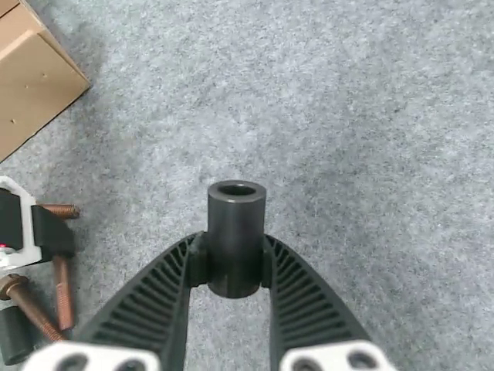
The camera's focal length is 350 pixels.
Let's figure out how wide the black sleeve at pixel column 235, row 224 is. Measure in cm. 1.8 cm.
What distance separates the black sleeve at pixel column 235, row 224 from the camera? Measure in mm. 111 mm.
